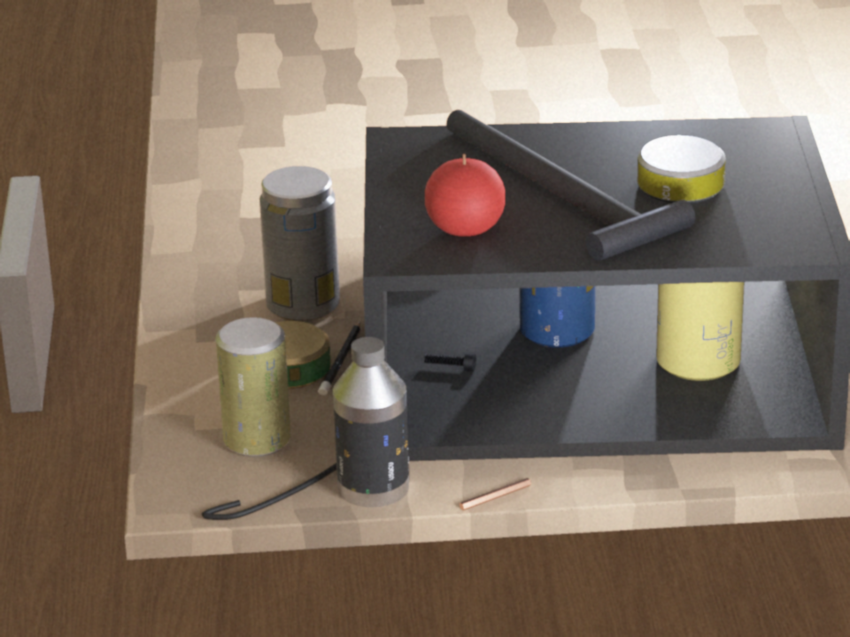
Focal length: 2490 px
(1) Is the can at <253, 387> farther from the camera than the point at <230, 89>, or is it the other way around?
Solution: The point at <230, 89> is the more distant one.
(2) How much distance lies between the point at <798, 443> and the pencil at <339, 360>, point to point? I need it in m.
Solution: Straight line: 0.48 metres.
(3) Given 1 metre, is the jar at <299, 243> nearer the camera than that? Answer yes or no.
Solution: no
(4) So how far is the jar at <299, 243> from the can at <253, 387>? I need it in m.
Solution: Roughly 0.26 metres in a straight line.
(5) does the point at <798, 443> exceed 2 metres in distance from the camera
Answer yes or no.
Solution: yes
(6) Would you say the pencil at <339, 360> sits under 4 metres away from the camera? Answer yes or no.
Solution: yes
